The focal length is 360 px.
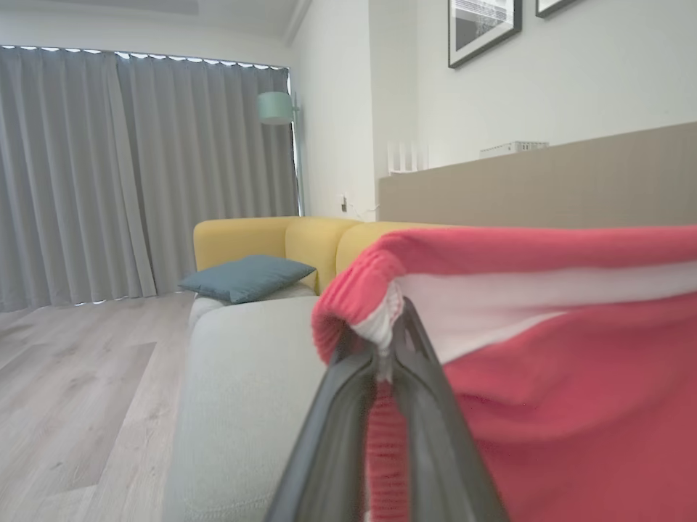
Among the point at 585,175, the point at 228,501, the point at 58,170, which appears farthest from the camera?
the point at 58,170

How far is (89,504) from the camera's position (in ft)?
3.087

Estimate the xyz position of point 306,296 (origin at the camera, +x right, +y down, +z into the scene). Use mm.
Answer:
(-183, 162, 1603)

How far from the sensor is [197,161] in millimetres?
3431

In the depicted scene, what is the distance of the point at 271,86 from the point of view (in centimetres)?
358.1

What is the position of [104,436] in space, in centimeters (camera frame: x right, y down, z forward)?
(-84.5, 60.8, 124.7)

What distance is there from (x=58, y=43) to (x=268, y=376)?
357.3 cm

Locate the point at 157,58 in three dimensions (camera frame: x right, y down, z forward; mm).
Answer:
(-1648, -1756, 3228)

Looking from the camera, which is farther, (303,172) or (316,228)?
(303,172)

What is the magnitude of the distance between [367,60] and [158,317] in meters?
2.219

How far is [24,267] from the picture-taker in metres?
3.066

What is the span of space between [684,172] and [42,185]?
3983 millimetres

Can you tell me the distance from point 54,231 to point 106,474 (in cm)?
282.1

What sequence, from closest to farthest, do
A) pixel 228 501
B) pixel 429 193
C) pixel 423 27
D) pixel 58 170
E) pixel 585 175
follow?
pixel 228 501
pixel 585 175
pixel 429 193
pixel 423 27
pixel 58 170

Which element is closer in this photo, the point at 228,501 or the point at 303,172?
the point at 228,501

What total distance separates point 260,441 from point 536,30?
5.003ft

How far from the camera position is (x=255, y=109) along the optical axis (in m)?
3.555

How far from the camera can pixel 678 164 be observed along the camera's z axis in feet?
2.015

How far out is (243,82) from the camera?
11.451 feet

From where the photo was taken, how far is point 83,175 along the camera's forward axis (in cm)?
312.2

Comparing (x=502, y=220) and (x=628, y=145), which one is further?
(x=502, y=220)

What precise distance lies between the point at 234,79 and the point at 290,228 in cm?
177.1

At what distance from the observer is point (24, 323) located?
2666 mm
